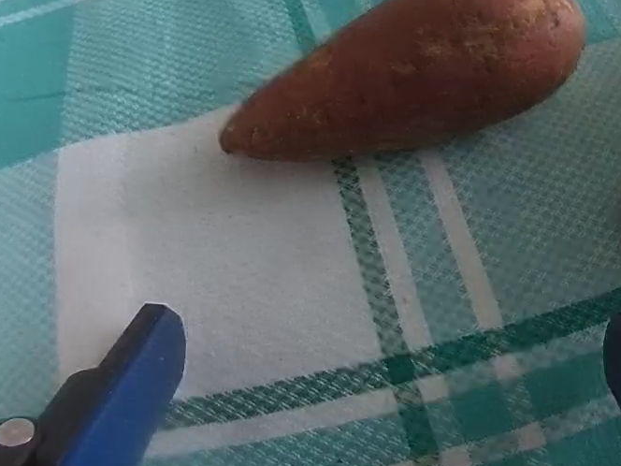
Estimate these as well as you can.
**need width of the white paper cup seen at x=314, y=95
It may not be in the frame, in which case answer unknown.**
unknown

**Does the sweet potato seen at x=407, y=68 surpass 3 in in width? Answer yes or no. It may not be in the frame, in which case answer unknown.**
No

